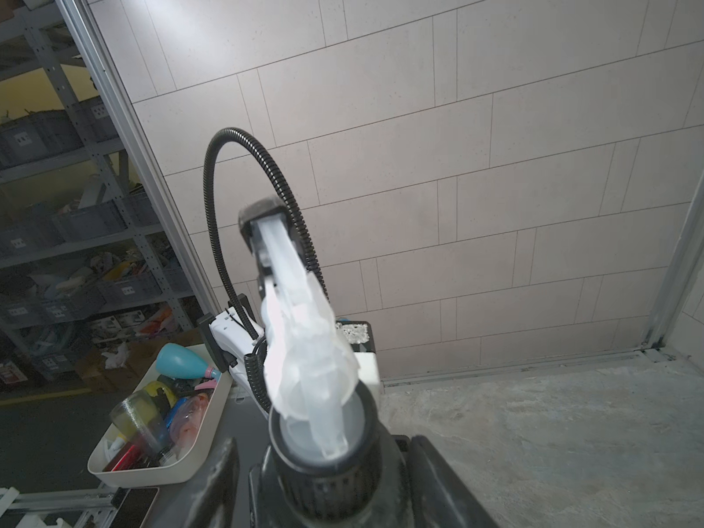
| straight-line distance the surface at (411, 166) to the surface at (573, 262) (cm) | 41.1 |
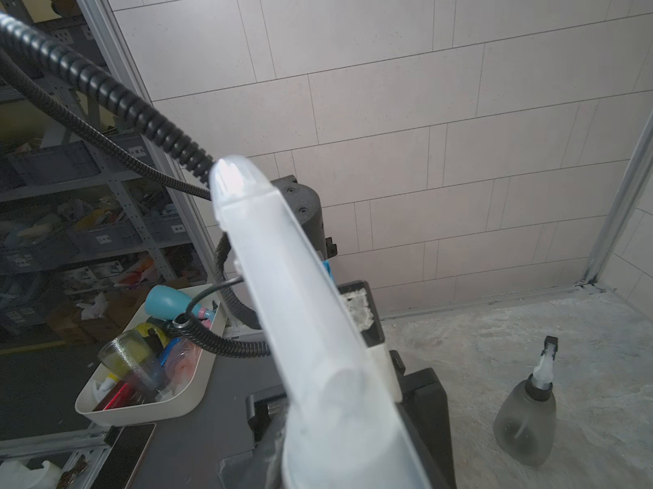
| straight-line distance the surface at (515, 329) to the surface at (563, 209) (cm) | 30.7 |
